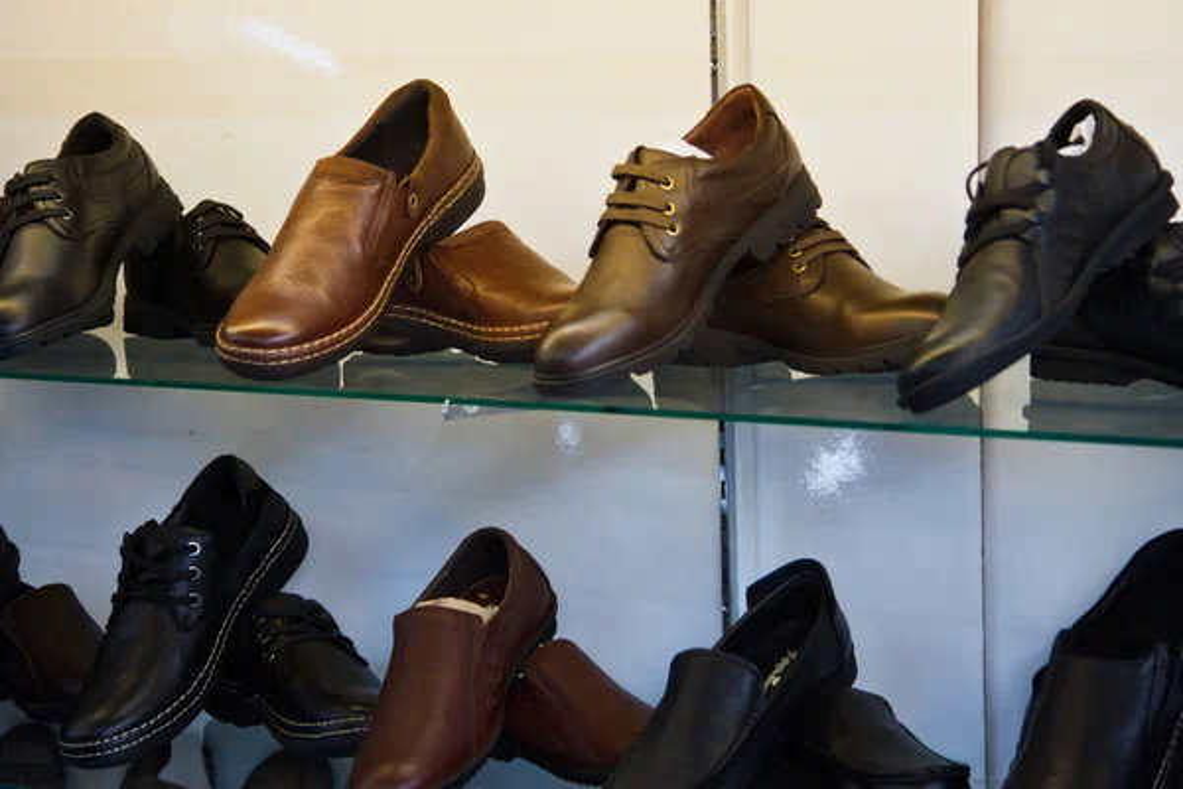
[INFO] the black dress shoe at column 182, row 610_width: 0.3 feet
